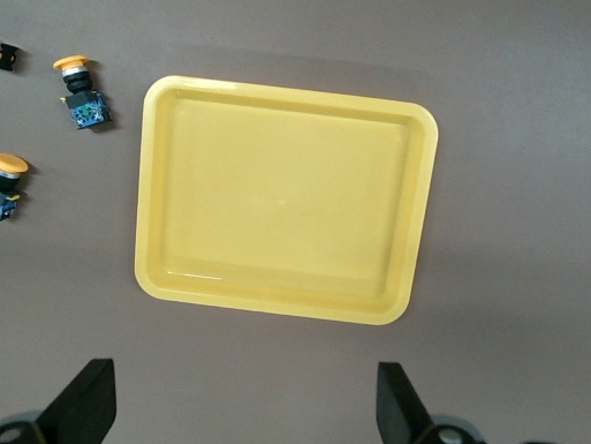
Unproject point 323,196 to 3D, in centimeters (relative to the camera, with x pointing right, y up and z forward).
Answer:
(3.3, 3.1, 54.5)

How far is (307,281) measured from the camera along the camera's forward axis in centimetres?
56.9

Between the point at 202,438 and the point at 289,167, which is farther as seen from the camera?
the point at 202,438

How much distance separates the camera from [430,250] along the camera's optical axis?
559 mm

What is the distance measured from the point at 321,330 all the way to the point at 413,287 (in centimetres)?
12.8

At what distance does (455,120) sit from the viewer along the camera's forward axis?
1.723 ft

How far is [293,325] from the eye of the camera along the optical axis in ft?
1.903

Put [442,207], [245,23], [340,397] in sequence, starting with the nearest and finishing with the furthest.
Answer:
1. [245,23]
2. [442,207]
3. [340,397]

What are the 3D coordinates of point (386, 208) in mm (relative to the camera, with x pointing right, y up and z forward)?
(111, 17, 548)

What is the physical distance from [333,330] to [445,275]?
157 millimetres

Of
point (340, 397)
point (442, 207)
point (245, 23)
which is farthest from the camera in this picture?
point (340, 397)

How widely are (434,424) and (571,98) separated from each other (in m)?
0.531

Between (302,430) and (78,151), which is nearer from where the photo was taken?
(78,151)

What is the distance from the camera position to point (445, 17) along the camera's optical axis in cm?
50.1

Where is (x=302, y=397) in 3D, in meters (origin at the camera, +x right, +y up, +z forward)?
(0.009, -0.234, 0.601)

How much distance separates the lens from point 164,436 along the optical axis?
615 mm

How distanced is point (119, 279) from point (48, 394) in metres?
0.201

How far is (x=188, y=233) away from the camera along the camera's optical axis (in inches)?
21.84

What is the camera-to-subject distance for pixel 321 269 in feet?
1.853

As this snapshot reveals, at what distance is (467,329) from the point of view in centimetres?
58.1

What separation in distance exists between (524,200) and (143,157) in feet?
1.498

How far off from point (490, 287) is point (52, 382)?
1.945 ft

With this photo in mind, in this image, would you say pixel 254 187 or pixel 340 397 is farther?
pixel 340 397
